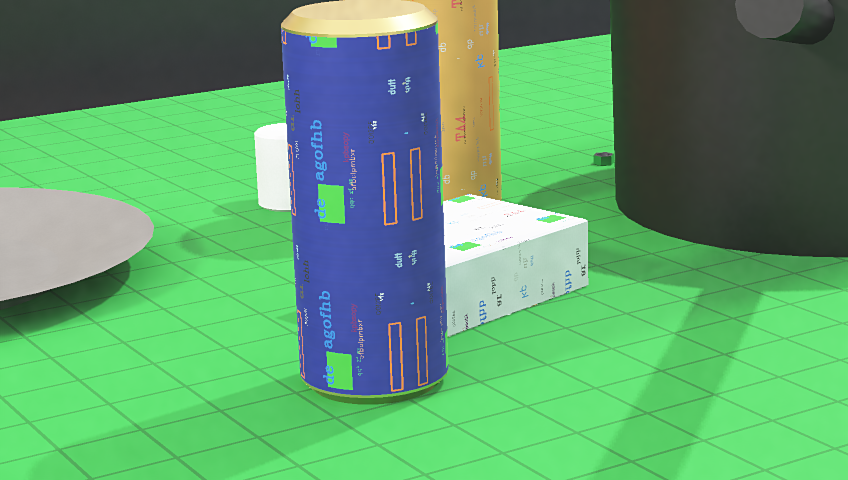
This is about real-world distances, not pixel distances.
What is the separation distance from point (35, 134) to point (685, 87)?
0.442 m

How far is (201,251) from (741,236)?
0.241m

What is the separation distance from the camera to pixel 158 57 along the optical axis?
49.79 inches

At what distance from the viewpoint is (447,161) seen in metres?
0.817

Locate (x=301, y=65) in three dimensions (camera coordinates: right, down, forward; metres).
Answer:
(-0.040, -0.058, 0.591)

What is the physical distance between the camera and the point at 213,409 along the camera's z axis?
0.621 metres

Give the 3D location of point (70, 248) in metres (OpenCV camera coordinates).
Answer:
(-0.157, 0.004, 0.797)

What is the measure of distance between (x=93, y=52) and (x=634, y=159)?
0.536 metres

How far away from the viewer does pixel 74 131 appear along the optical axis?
1062 mm

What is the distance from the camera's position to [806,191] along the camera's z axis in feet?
2.502

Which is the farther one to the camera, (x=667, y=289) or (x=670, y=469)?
(x=667, y=289)

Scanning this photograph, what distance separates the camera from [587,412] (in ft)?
1.992

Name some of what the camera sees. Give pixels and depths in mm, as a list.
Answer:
- nut [603, 159]: 937 mm

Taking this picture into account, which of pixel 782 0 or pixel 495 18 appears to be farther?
pixel 495 18

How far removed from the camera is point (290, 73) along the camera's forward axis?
598 mm

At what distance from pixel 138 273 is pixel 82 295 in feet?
0.114

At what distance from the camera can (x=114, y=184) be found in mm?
935
